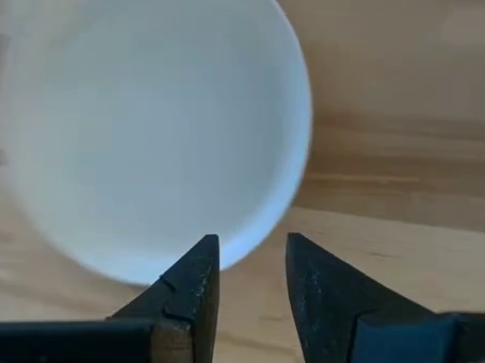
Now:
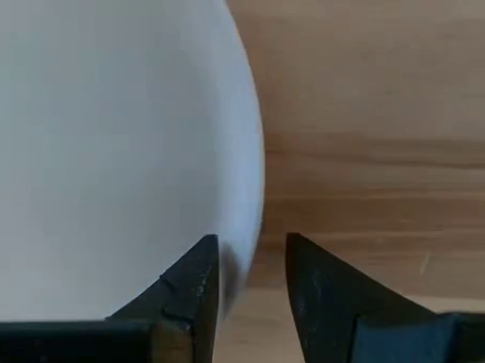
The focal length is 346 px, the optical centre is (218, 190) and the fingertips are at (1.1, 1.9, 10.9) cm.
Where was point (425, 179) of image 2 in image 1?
[421, 145]
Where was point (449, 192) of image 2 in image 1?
[438, 154]
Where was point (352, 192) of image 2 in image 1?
[366, 149]
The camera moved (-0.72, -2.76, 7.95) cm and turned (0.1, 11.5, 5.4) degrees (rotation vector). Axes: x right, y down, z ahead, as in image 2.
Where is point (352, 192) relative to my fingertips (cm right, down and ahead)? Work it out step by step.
In image 1: (366, 149)
Lens distortion: small
With the camera's turn undone = (366, 149) rotated by (-0.1, -11.5, -5.4) degrees = (285, 142)
Parallax in x = 285 − 352 = -67 px
Pixels from centre = 285 − 218 = 67 px
Depth = (focal length × move right − pixels from centre × move ahead) ÷ parallax = (346 × (-0.72) − 67 × 7.95) ÷ (-67) = (-249.12 − 532.65) ÷ (-67) = -781.77 ÷ (-67) = 11.7 cm
Right of the camera = (x − centre x) × depth ÷ focal length = (352 − 218) × 11.7 ÷ 346 = 4.5 cm
Down from the camera = (y − centre y) × depth ÷ focal length = (192 − 190) × 11.7 ÷ 346 = 0.1 cm
From the fingertips = (right, down, depth) − fingertips = (4.5, 0.1, 11.7) − (1.1, 1.9, 10.9) = (3.4, -1.8, 0.8) cm
Between the fingers? maybe
